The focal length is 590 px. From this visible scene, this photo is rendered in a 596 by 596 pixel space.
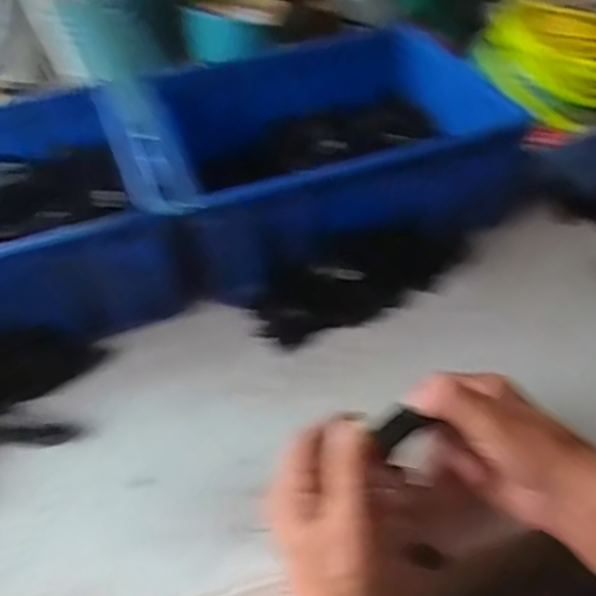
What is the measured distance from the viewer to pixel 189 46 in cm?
152.4

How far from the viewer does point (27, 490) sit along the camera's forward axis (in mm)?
438

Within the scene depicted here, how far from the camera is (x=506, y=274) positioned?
0.592 metres

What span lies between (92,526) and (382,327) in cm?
29.4

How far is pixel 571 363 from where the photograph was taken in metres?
0.503

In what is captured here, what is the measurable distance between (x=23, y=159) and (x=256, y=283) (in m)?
0.298

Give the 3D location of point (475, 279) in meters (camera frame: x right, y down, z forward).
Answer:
(0.177, -0.019, 0.590)

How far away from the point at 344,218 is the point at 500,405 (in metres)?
0.241

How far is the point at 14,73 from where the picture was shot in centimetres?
167.8

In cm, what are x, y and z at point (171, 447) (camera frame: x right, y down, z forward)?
(-9.9, 11.7, 46.4)

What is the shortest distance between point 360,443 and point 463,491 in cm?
9.0

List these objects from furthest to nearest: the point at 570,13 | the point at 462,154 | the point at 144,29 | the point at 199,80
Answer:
the point at 570,13
the point at 144,29
the point at 199,80
the point at 462,154

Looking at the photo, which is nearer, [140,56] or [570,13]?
[140,56]

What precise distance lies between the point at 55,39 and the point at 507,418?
1.521 m

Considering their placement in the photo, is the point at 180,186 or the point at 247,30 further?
the point at 247,30

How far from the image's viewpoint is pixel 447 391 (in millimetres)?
367

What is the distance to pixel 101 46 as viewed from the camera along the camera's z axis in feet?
4.911

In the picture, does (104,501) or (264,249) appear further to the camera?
(264,249)

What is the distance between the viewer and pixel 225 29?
148.5 centimetres

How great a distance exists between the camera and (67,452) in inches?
18.01

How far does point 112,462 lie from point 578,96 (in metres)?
2.050

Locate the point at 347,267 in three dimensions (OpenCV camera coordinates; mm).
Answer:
(47, -28, 555)

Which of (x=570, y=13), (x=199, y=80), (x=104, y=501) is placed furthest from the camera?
(x=570, y=13)
